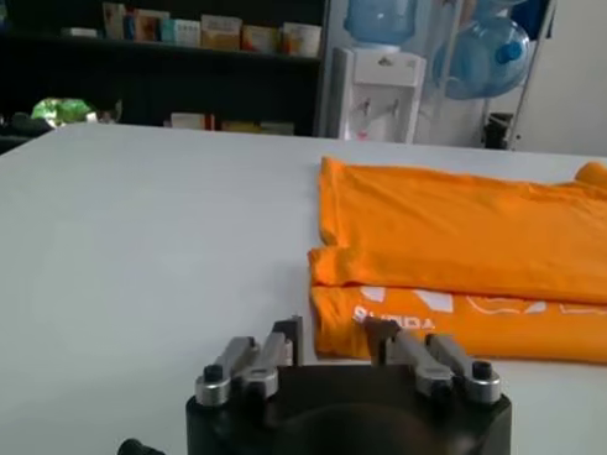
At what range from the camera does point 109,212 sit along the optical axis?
35.0 cm

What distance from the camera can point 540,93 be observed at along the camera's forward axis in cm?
190.0

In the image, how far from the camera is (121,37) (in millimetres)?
1647

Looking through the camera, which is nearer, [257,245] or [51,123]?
[257,245]

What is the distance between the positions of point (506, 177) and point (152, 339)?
472 mm

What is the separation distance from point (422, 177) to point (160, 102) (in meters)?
1.602

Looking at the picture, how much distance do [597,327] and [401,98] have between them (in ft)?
4.532

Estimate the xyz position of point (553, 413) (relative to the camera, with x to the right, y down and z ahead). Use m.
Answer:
(0.121, 0.090, 0.190)

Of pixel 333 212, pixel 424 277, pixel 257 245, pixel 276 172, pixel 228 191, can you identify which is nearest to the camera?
pixel 424 277

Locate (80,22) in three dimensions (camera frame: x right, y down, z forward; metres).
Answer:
(-0.904, -0.830, 1.669)

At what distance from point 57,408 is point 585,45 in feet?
7.662

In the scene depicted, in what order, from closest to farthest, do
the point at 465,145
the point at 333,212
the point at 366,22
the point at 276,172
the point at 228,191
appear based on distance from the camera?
the point at 333,212 < the point at 228,191 < the point at 276,172 < the point at 366,22 < the point at 465,145

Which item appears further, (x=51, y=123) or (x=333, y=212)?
(x=51, y=123)

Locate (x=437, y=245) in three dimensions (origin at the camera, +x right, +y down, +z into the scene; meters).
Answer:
(0.111, 0.015, 0.333)

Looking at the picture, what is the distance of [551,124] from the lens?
197.2 cm

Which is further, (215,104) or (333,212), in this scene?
(215,104)

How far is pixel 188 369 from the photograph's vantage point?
20.2cm

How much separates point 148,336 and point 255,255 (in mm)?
103

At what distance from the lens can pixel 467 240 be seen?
34.4 centimetres

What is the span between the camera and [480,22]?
151.0 centimetres

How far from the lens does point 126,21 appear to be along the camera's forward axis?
5.286 feet

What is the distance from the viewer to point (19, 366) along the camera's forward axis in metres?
0.196

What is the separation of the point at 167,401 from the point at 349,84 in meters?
1.417
